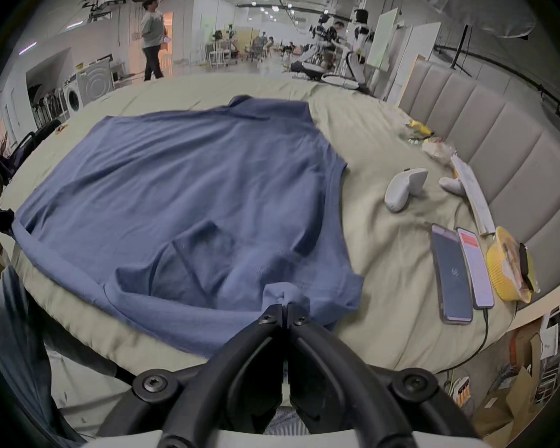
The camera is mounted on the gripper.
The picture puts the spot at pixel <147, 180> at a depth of 22.8 cm.
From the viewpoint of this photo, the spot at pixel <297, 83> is 67.2 cm away.
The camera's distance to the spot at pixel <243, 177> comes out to 25.3 cm.
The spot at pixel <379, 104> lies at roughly 71.0 cm from the camera.
